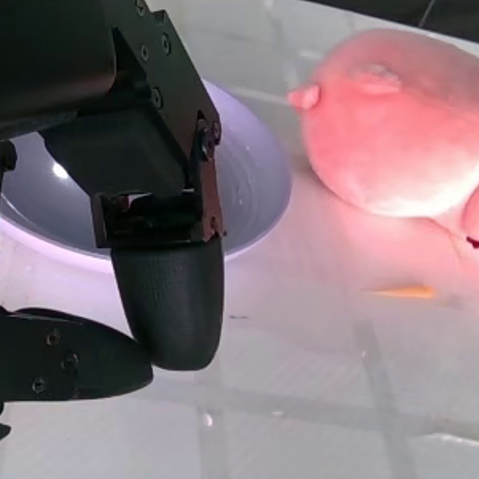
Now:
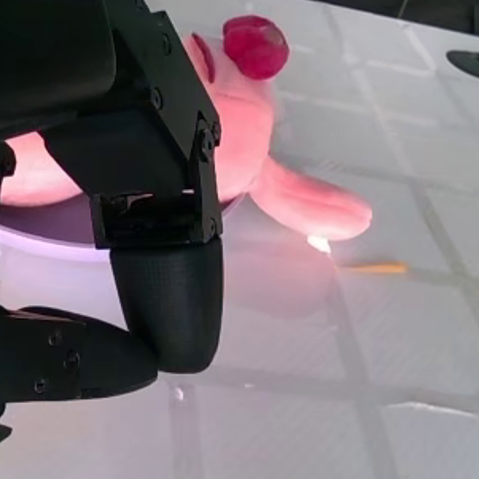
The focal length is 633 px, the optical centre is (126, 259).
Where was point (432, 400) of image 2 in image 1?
[459, 431]
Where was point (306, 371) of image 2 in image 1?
[334, 399]
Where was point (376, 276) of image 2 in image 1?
[403, 300]
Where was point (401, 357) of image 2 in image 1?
[429, 386]
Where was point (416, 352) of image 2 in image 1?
[443, 381]
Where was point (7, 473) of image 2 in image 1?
out of view
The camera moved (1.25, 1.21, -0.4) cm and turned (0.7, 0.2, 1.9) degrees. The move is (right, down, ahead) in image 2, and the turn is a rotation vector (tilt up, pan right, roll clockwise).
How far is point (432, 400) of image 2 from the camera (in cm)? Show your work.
Same point in image 1: (459, 431)
Lens distortion: small
With the camera's turn undone = (459, 431) rotated by (-0.7, -0.2, -1.9) degrees = (463, 428)
Shift in x = 463 - 432 = 31 px
Pixels from centre = 463 - 126 = 337 px
Depth = (focal length · move right - pixels from centre · move ahead) / shift = (633 · 1.25 - 337 · (-0.4)) / 31 = (791.25 - (-134.8)) / 31 = 926.05 / 31 = 29.9 cm
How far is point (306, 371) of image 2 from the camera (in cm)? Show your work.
Same point in image 1: (334, 399)
Lens distortion: small
With the camera's turn undone = (334, 399) rotated by (-0.7, -0.2, -1.9) degrees = (337, 400)
Shift in x = 337 - 306 = 31 px
Pixels from centre = 337 - 126 = 211 px
Depth = (focal length · move right - pixels from centre · move ahead) / shift = (633 · 1.25 - 211 · (-0.4)) / 31 = (791.25 - (-84.4)) / 31 = 875.65 / 31 = 28.2 cm
